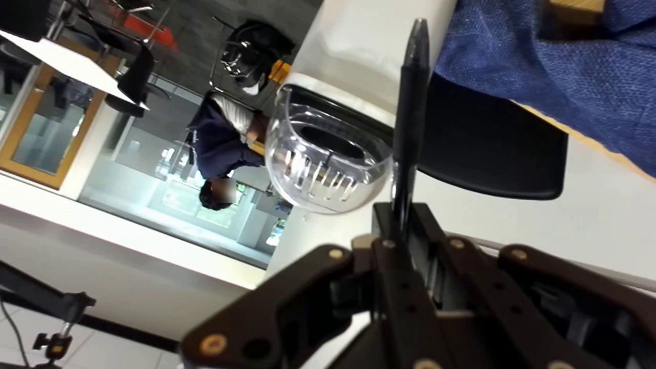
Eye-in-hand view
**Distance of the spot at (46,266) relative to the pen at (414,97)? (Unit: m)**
4.56

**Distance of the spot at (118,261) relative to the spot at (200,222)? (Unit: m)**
1.45

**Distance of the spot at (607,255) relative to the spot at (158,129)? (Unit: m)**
5.20

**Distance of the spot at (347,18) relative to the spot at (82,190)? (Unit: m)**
5.72

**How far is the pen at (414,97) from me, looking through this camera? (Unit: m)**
0.14

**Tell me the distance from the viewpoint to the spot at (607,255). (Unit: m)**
0.87

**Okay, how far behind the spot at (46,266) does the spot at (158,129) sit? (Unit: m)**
1.40

